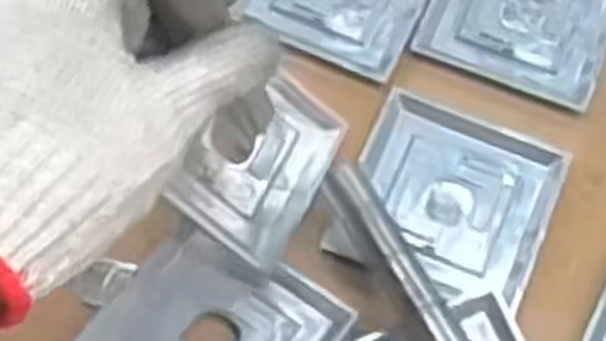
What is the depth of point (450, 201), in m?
0.499
